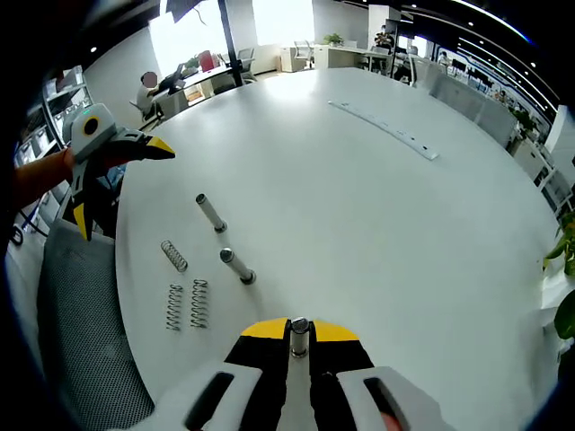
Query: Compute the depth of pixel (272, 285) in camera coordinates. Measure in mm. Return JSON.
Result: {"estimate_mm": 185}
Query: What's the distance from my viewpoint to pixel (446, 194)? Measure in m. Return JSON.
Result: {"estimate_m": 0.23}
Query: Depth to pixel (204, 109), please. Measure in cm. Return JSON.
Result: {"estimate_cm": 49}
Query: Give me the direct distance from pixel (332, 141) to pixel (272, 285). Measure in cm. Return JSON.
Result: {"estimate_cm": 26}
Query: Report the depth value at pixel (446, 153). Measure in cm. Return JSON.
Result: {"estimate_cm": 29}
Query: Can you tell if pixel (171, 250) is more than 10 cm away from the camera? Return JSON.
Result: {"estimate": true}
